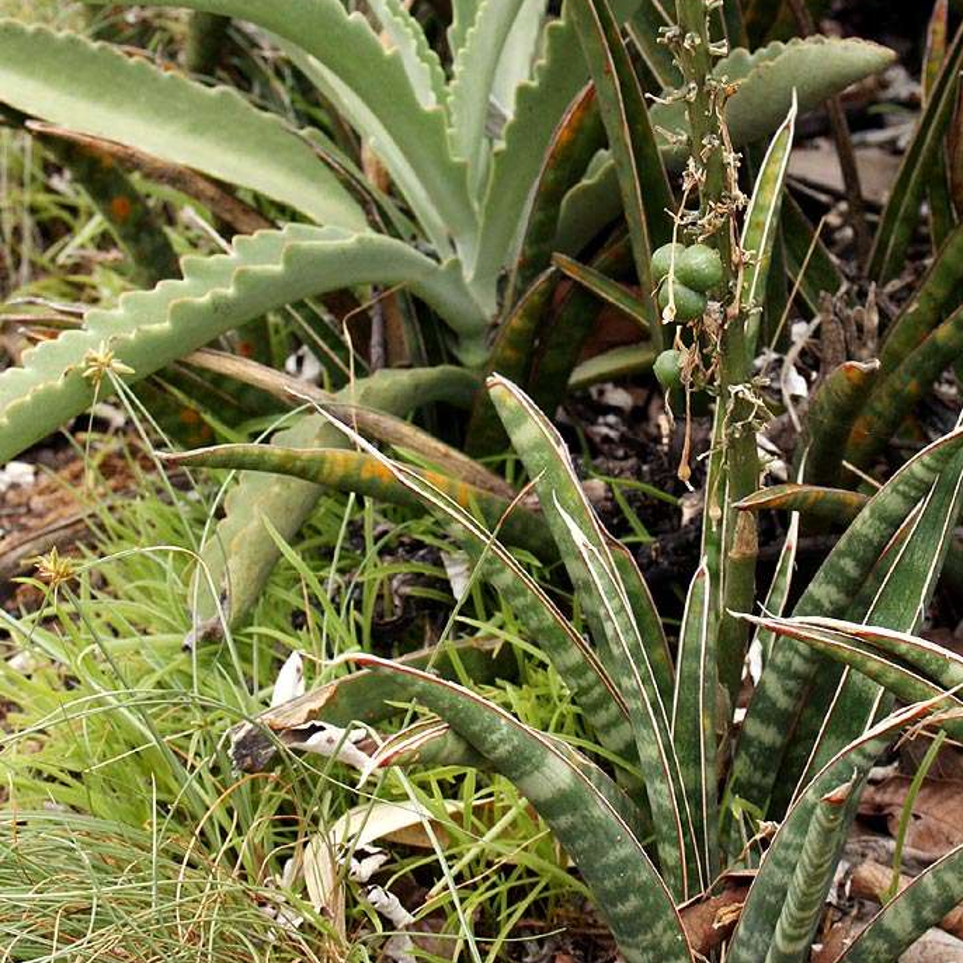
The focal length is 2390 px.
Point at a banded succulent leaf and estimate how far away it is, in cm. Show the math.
Position in the image: (611, 629)
Endpoints: (504, 382), (691, 892)
Span in the image = √((691 - 504)² + (892 - 382)²) = 543 px
Physical span ≈ 20.0 cm
Distance from the camera = focal length · physical span / span in the image = 2390 · 20.0 / 543 = 88.0 cm
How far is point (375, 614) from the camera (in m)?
1.125
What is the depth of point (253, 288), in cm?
102.0
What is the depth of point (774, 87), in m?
1.042
